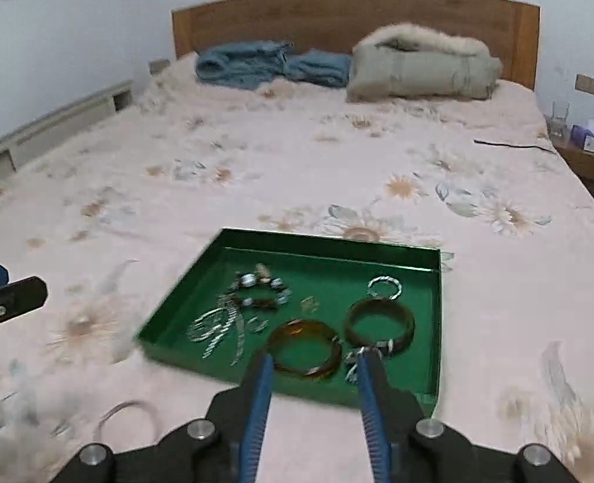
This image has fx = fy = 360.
From the camera's viewpoint, is the spot at <440, 44> closer in than the spot at <138, 55>? True or false?
=> True.
Is the gap between the camera and the spot at <94, 105> smaller than 4 ft? True or false?
=> False.
Depth of the spot at <77, 60> from the viewer? Reply in plain English.
=> I'd estimate 5.3 ft.
I need to know which is nearer the camera, the spot at <152, 29> or the spot at <346, 436>. Reply in plain English.
=> the spot at <346, 436>
